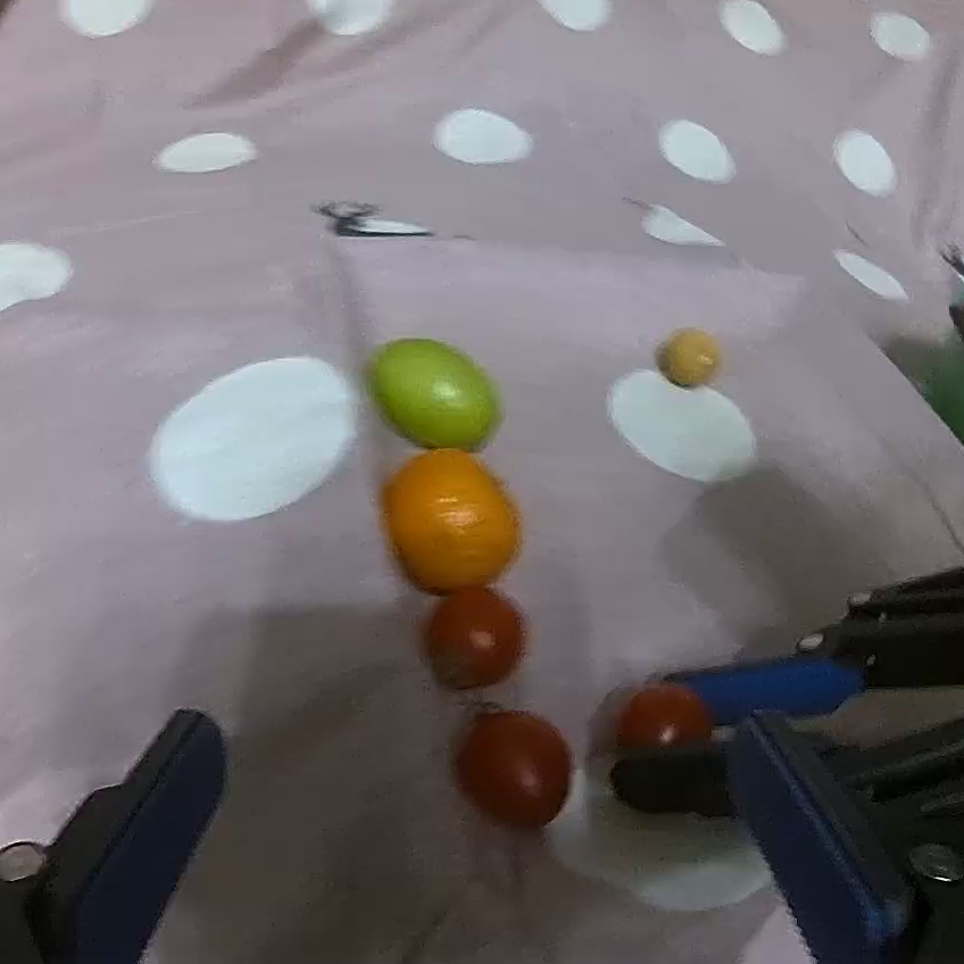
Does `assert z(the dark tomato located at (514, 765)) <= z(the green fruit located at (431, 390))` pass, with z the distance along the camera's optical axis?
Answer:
yes
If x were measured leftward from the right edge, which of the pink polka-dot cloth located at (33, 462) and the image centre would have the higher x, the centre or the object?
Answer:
the object
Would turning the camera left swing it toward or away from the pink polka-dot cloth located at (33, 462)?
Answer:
toward
